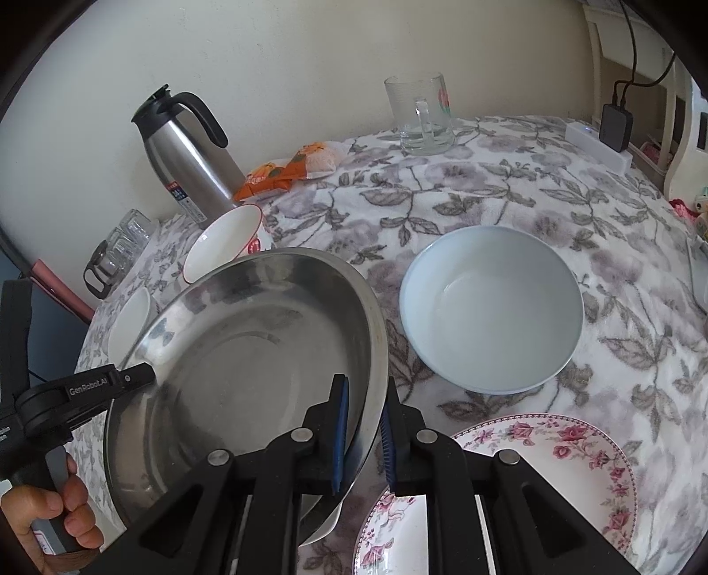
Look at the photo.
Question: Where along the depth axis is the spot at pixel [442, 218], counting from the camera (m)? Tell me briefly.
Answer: The depth of the spot at pixel [442, 218] is 0.253 m.

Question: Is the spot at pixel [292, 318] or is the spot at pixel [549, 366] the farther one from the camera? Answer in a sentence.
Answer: Looking at the spot at pixel [292, 318] and the spot at pixel [549, 366], the one further back is the spot at pixel [292, 318].

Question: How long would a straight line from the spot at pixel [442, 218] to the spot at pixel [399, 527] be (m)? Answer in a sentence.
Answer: Measured in 3D, the distance from the spot at pixel [442, 218] to the spot at pixel [399, 527] is 0.267 m.

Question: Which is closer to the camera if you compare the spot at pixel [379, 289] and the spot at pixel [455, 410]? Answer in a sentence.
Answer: Of the two, the spot at pixel [379, 289] and the spot at pixel [455, 410], the one nearest the camera is the spot at pixel [455, 410].

